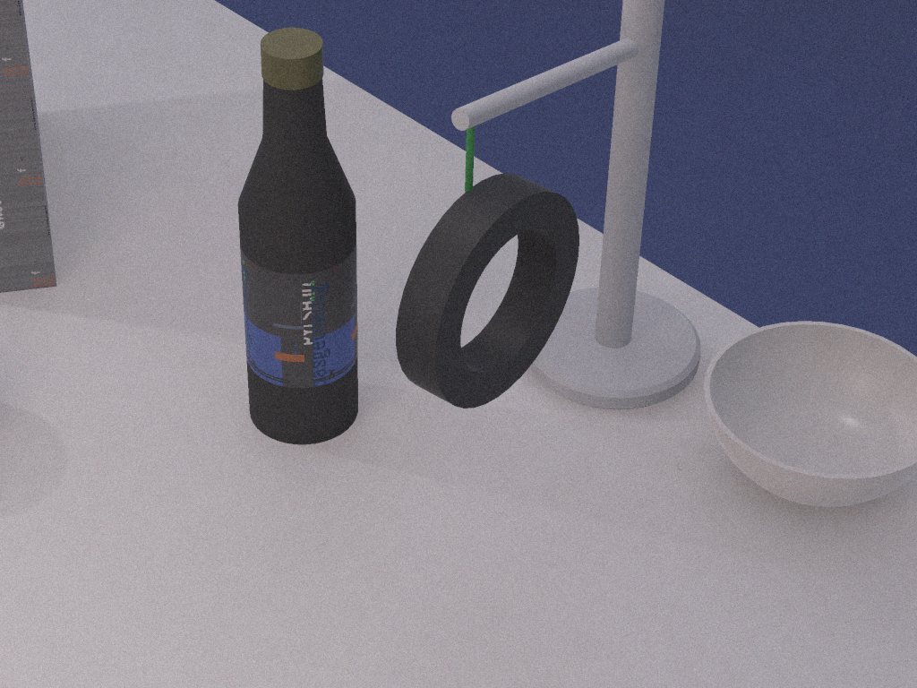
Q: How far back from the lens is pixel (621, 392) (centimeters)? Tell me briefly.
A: Pixel (621, 392) sits 109.3 centimeters from the camera.
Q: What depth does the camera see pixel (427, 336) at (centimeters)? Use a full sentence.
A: Relative to the camera, pixel (427, 336) sits at a depth of 92.3 centimeters.
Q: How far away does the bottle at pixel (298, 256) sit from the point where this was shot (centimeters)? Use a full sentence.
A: Looking through the camera, the bottle at pixel (298, 256) is about 99.5 centimeters away.
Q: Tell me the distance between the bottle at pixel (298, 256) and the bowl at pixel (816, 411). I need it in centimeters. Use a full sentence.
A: The bottle at pixel (298, 256) and the bowl at pixel (816, 411) are 30.5 centimeters apart.
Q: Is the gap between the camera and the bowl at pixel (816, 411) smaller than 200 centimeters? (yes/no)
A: Yes
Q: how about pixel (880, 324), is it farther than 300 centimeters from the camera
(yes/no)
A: No
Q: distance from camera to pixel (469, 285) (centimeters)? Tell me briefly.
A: The scene depth at pixel (469, 285) is 92.3 centimeters.
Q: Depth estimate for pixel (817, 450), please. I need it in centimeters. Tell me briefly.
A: The camera is separated from pixel (817, 450) by 107.3 centimeters.
